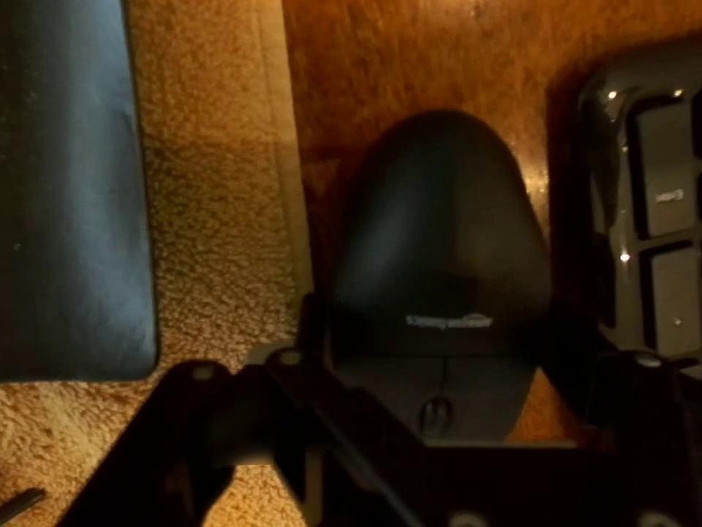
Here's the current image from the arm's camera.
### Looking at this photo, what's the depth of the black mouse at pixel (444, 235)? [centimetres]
13.6 cm

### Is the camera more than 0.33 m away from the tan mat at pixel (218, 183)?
no

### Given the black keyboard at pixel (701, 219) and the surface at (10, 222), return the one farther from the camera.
the black keyboard at pixel (701, 219)

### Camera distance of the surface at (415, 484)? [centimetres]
7.6 cm

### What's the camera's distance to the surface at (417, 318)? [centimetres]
14.1 cm

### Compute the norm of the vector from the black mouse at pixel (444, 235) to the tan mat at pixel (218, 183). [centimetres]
6.4 cm

